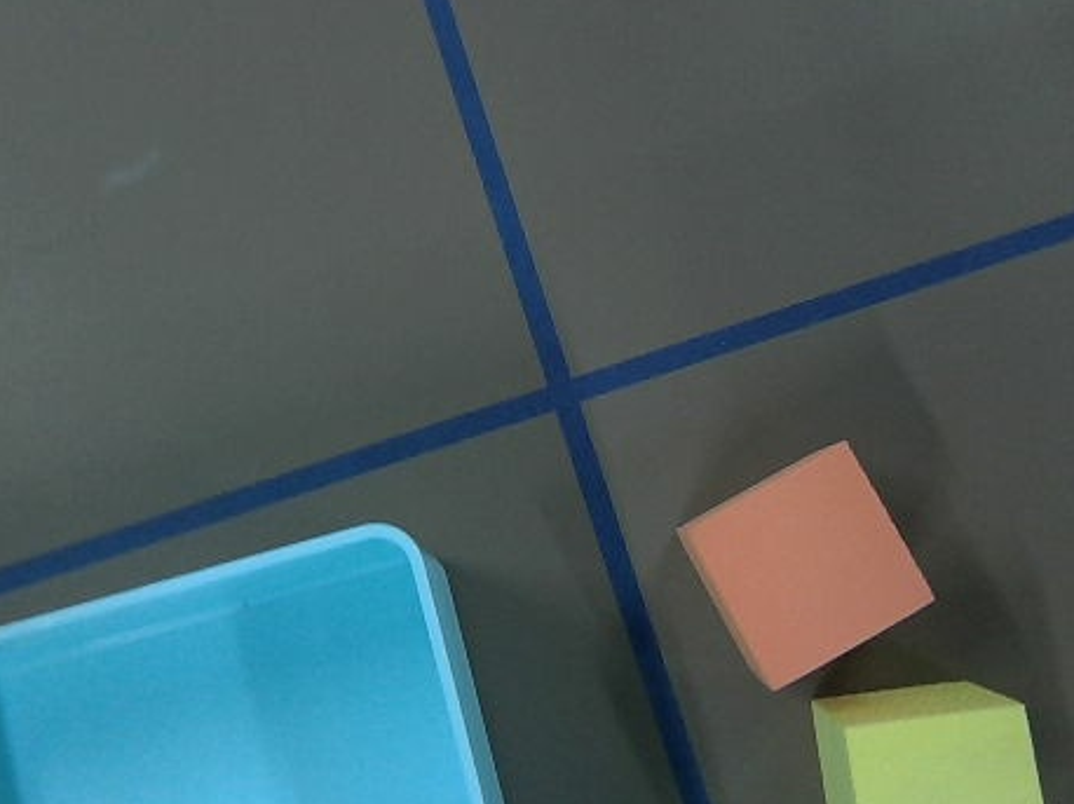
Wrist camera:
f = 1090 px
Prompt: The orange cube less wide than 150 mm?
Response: yep

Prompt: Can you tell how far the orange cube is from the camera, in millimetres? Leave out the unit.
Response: 368

